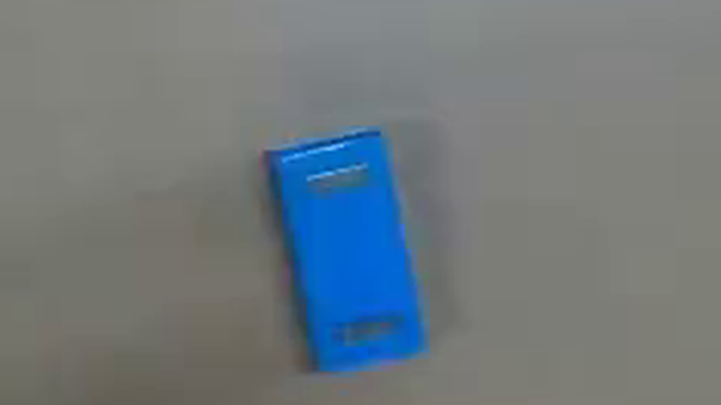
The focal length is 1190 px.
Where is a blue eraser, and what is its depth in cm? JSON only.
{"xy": [335, 179], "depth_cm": 55.1}
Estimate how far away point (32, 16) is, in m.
0.573
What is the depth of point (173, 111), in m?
0.578
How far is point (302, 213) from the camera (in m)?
0.551
